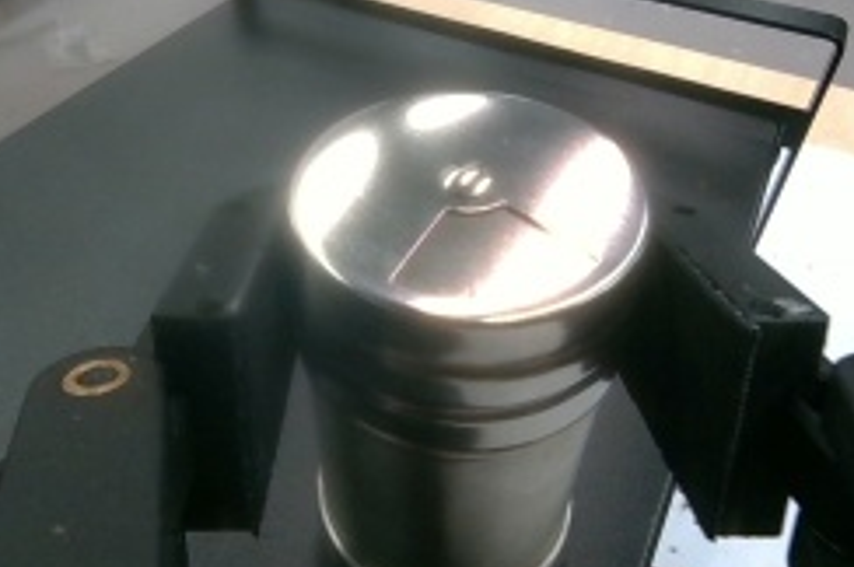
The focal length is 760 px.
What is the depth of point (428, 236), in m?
0.069
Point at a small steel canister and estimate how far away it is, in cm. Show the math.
Position in the image: (467, 201)
Edge pixels: (304, 312), (602, 389)
Apparent span = √((602 - 304)² + (389 - 312)²) = 308 px
Real span ≈ 3.0 cm
Distance = focal length · real span / apparent span = 760 · 3.0 / 308 = 7.4 cm
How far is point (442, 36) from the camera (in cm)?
27.1
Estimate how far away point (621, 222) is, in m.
0.071
